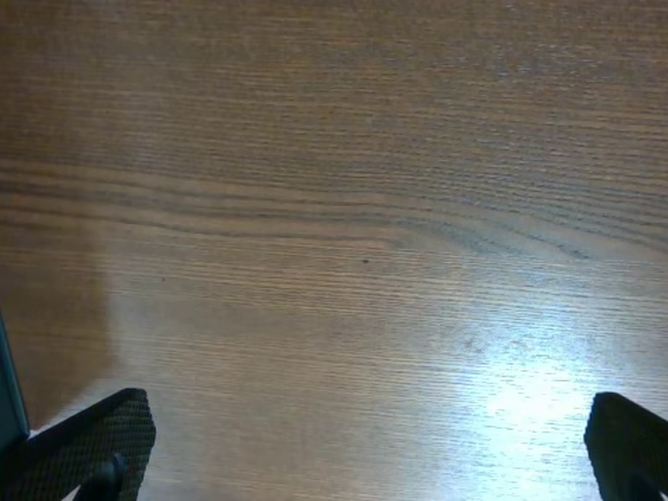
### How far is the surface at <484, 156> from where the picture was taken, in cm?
21.4 cm

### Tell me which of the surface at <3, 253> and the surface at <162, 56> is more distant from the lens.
the surface at <3, 253>

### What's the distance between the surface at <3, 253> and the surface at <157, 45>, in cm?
15.0 cm

